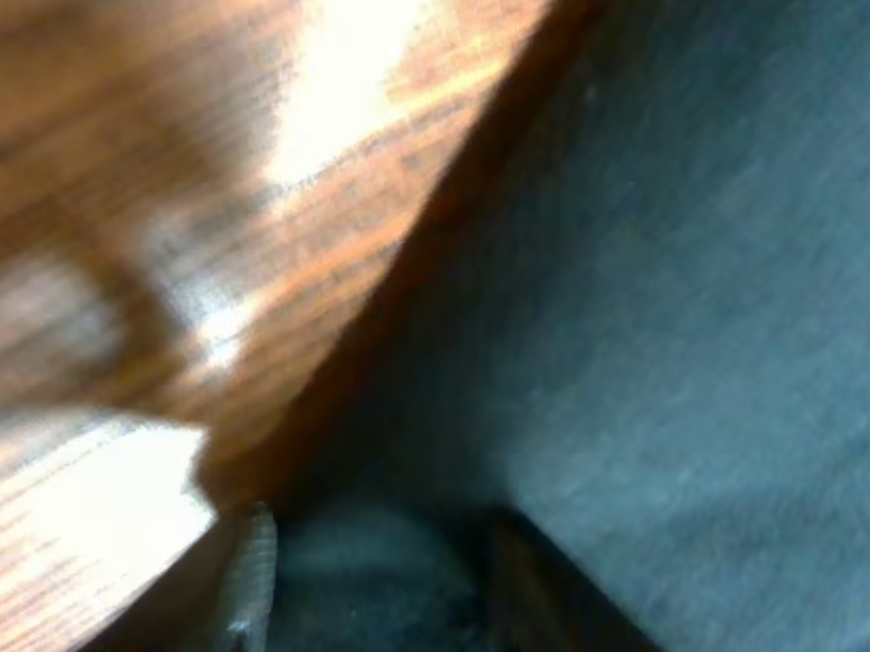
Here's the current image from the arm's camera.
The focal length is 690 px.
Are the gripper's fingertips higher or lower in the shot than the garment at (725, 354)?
In the shot, the gripper's fingertips appear lower than the garment at (725, 354).
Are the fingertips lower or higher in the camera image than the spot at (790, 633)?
In the camera image, the fingertips appear higher than the spot at (790, 633).
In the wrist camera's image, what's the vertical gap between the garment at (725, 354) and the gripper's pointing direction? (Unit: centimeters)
Approximately 0.9 centimeters up.
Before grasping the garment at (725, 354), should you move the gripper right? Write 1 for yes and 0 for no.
1
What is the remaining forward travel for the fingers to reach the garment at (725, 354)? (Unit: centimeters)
3.4 centimeters more.
